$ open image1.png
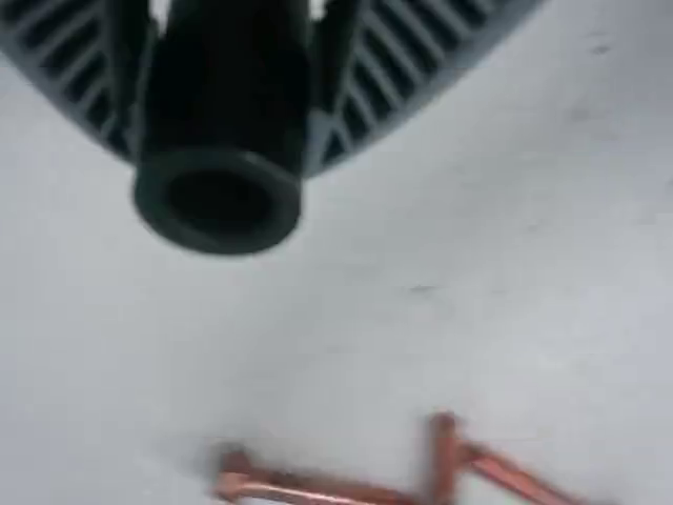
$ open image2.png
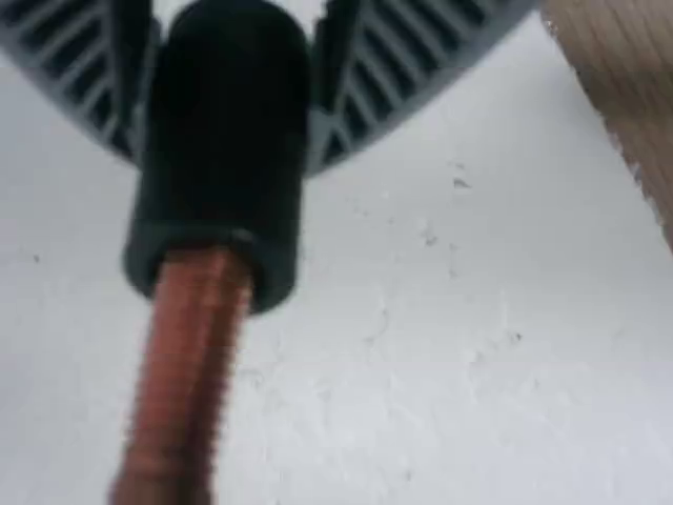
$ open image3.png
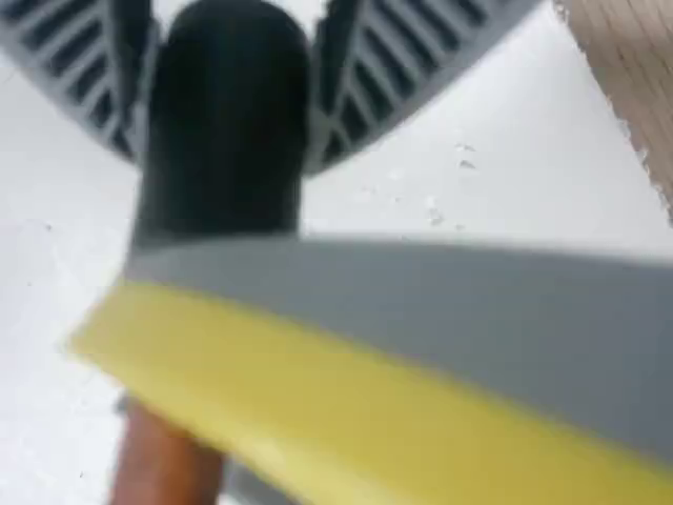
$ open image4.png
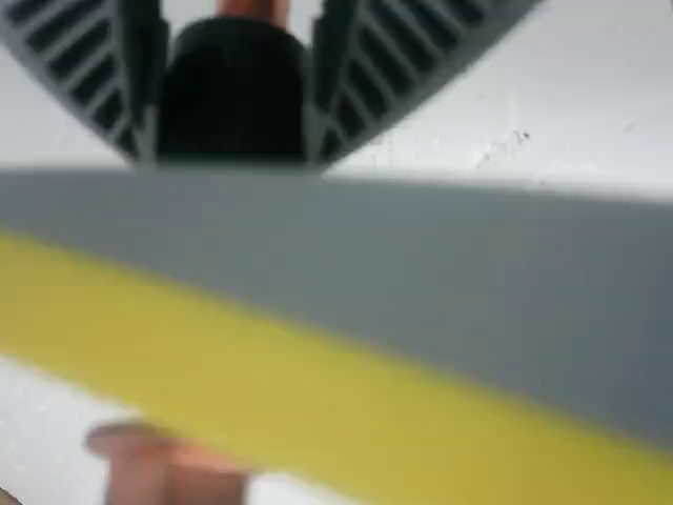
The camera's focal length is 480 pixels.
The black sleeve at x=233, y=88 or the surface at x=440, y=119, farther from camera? the surface at x=440, y=119
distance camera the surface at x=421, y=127 0.402 m
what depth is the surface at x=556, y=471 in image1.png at 0.205 m
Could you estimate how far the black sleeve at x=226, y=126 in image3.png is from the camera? 0.101 m
